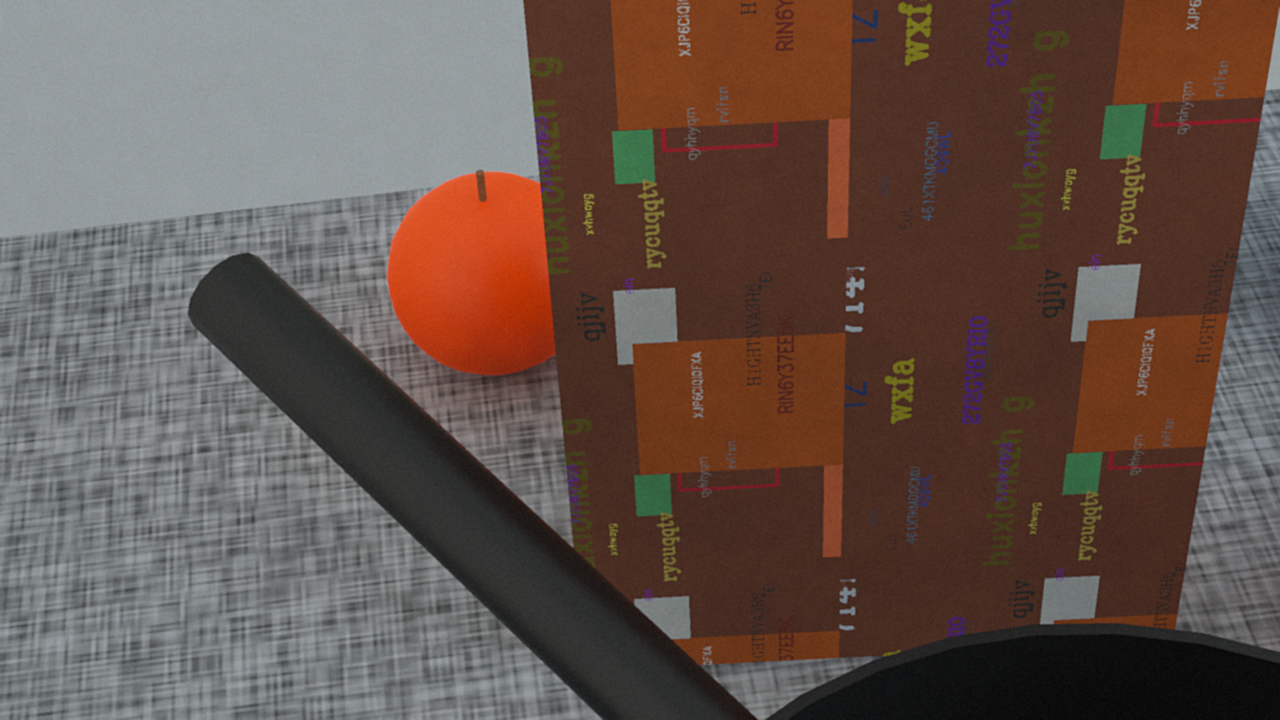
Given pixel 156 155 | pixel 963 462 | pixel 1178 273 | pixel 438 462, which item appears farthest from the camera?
pixel 156 155

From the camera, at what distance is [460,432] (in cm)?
70.8

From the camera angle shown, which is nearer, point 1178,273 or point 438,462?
point 438,462

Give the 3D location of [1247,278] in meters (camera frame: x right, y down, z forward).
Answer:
(0.190, -0.025, 0.743)

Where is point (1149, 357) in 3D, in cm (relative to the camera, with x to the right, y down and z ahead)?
(12.1, -0.1, 56.5)

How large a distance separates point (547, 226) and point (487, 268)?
0.508 ft

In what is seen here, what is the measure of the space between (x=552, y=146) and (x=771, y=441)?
4.14 inches

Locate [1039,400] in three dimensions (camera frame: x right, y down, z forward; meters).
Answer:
(0.096, 0.010, 0.574)

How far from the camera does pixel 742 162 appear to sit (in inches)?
20.55

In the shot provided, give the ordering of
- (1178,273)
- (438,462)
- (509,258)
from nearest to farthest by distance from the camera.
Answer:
(438,462), (1178,273), (509,258)

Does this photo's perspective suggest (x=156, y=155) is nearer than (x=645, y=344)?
No

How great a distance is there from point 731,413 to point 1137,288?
0.100m

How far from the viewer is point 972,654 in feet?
1.620

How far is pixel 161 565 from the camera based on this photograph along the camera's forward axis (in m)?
0.674

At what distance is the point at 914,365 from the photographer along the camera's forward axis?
56.5cm

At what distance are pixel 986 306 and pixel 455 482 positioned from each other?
0.133 m

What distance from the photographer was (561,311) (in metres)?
0.550

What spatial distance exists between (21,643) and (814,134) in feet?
0.919

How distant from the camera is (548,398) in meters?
0.717

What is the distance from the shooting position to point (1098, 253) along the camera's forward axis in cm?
54.3

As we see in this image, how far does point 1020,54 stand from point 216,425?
0.308m

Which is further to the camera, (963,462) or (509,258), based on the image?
(509,258)

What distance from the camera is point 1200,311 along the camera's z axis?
1.823 ft
